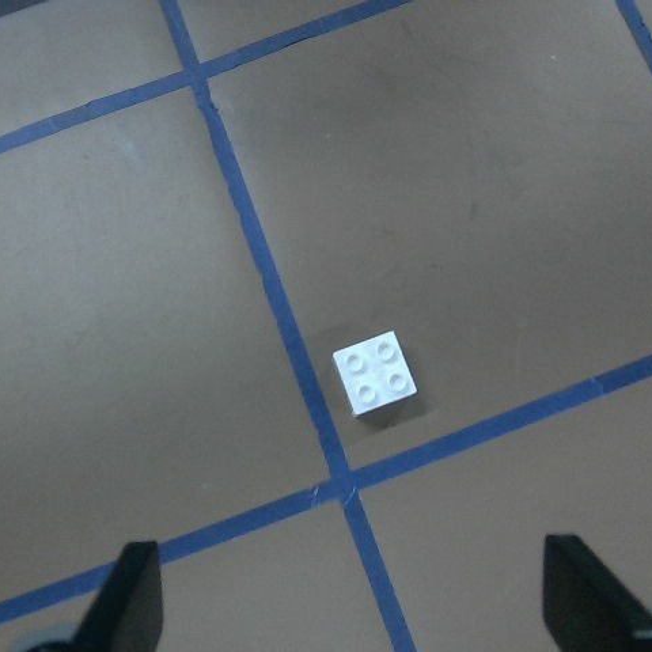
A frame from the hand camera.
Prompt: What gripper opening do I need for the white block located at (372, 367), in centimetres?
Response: 3.1 cm

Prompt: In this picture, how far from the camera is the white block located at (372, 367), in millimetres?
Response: 304 mm

